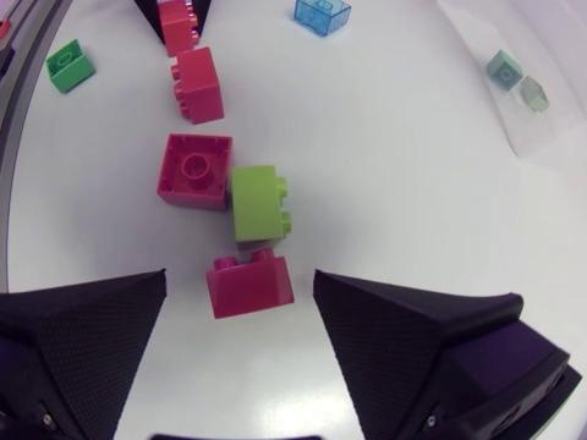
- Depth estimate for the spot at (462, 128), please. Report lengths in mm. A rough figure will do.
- ~183 millimetres
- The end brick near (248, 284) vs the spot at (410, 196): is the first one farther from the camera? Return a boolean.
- false
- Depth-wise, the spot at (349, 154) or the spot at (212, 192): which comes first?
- the spot at (212, 192)
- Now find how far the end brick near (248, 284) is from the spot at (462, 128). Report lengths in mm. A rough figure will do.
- ~197 millimetres
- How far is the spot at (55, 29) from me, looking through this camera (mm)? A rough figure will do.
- ~149 millimetres
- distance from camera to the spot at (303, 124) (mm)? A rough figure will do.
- ~159 millimetres
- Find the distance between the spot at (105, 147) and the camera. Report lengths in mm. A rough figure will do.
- ~137 millimetres
